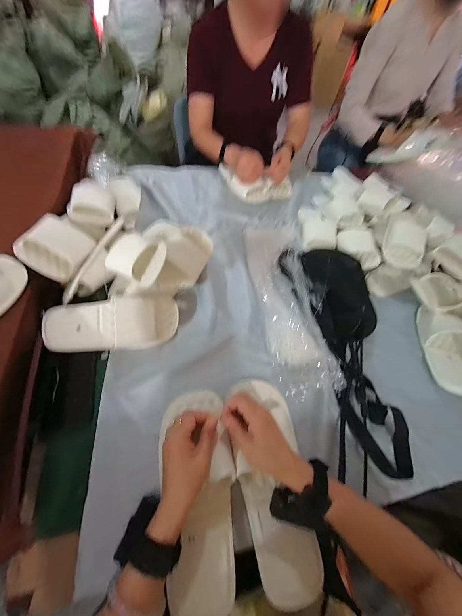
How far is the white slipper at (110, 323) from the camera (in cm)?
45.2
